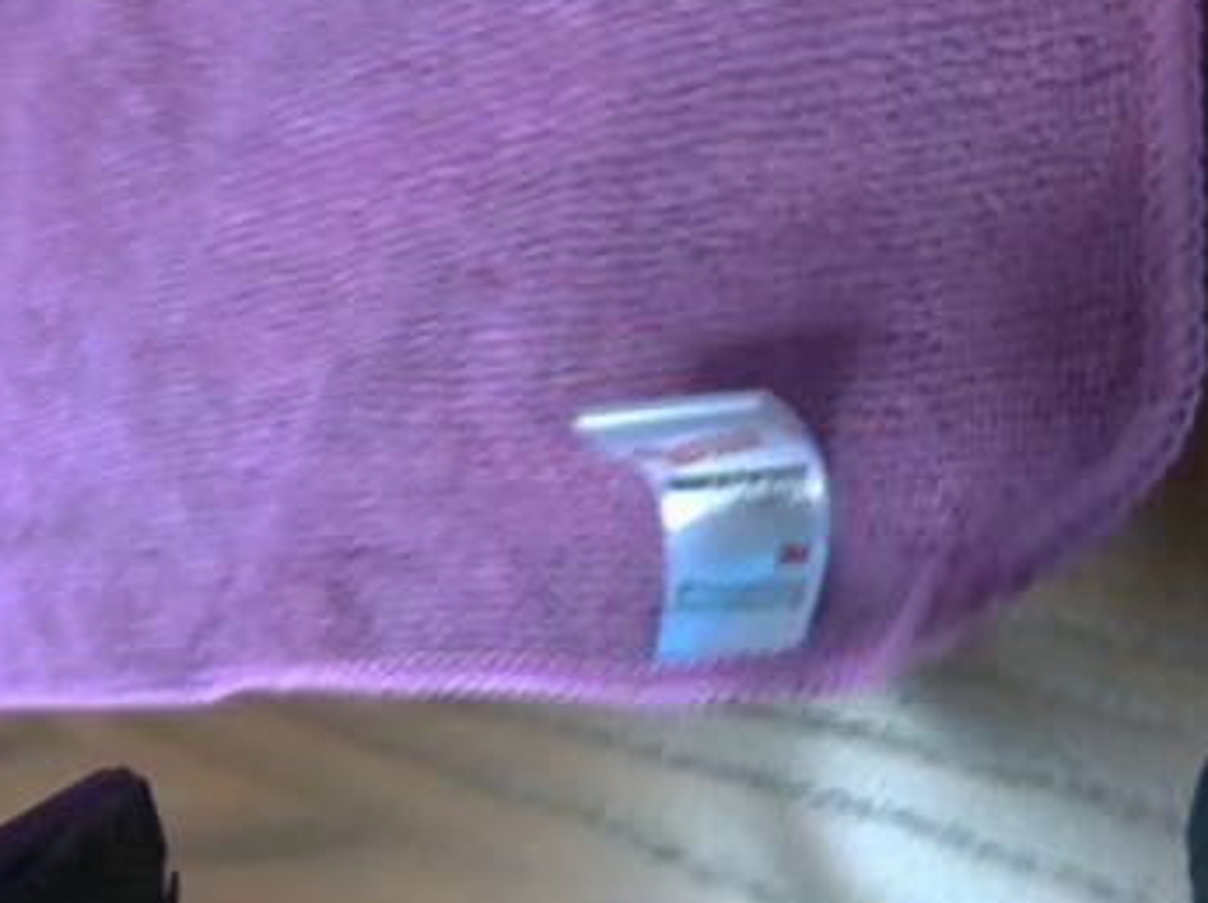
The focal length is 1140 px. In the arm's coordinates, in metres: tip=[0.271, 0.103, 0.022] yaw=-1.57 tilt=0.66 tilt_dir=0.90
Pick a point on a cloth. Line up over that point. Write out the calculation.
Cloth: at (246, 145)
Where the gripper would land: (827, 733)
Error right in the image: about -0.089 m
Error up in the image: about 0.073 m
Image right, in the arm's axes = (cos(yaw), sin(yaw)) = (cos(-1.57), sin(-1.57)) = (0.001, -1.000)
Image up, in the arm's axes = (-sin(yaw), cos(yaw)) = (1.000, 0.001)
Move = error right * image right + error up * image up = -0.089 * (0.001, -1.000) + 0.073 * (1.000, 0.001) = (0.073, 0.089) m
Goal = tip + move = (0.271, 0.103) + (0.073, 0.089) = (0.344, 0.192) m
Distance to move = sqrt(0.073^2 + 0.089^2) = 0.115 m
Lined up before the move (within 0.02 m)? 0.115 >= 0.02, so no
